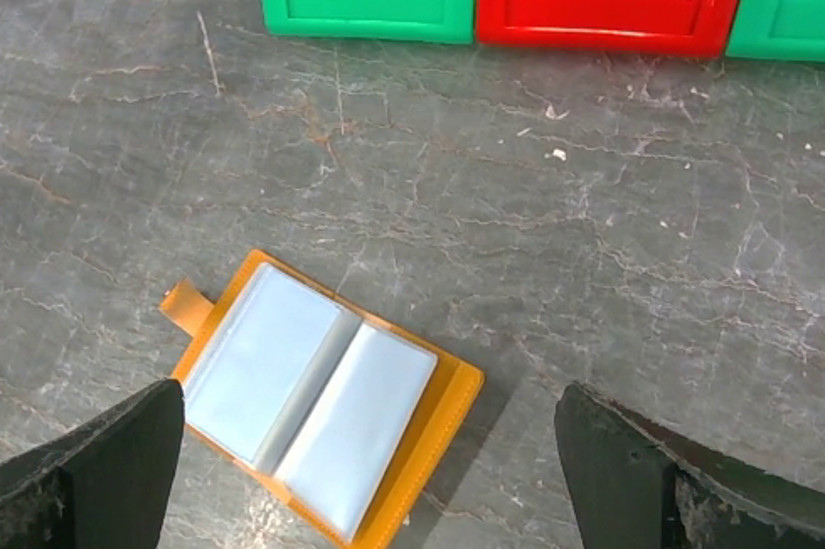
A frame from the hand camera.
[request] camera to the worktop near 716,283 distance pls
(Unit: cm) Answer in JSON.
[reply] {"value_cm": 31.4}
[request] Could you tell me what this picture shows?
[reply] An open orange-tan holder with clear sleeves lies on a grey veined surface between two dark gripper fingers, with green and red objects along the top edge.
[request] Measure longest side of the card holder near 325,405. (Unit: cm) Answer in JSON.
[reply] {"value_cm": 9.1}
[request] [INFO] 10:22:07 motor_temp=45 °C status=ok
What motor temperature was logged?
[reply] 45 °C
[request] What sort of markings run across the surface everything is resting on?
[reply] It has thin, pale and brownish veins running across it, like marble.
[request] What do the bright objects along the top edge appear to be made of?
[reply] Plastic, by the look of it
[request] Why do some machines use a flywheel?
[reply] A flywheel stores rotational energy and helps keep the machine's speed steady.
